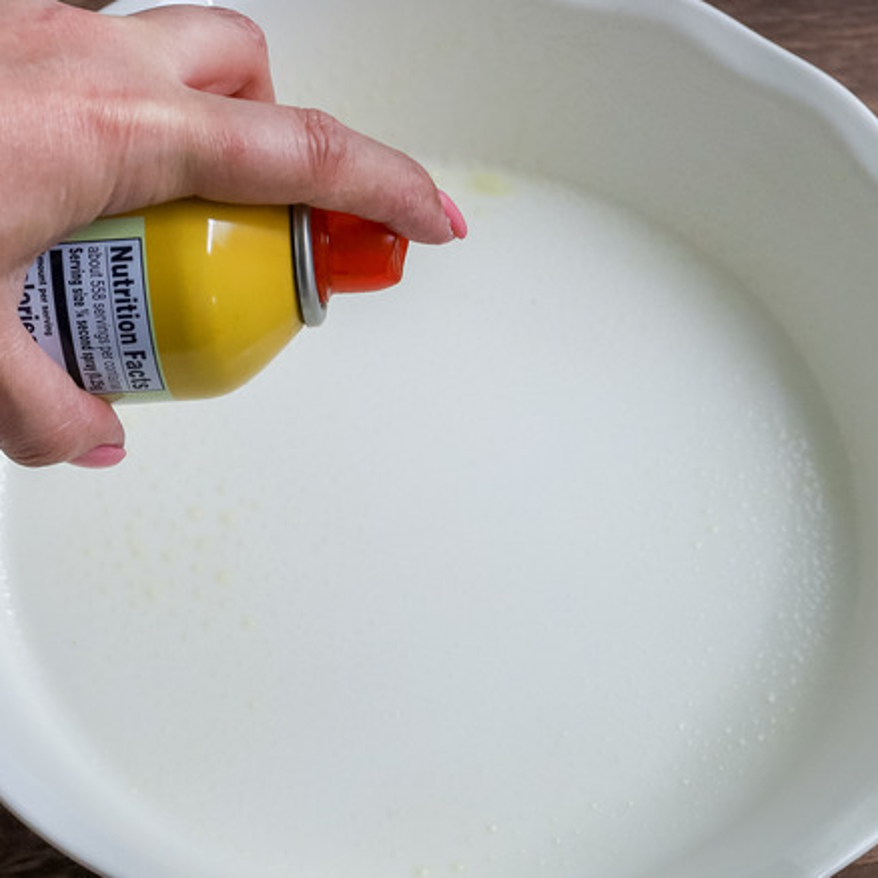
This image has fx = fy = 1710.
the spray cap at x=341, y=257 depth: 0.454 metres
the spray cap at x=341, y=257 real-world length: 0.031 metres
